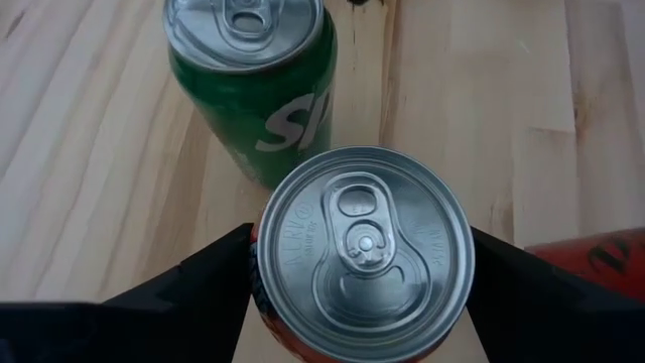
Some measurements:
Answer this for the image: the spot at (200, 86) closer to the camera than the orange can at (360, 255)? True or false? False
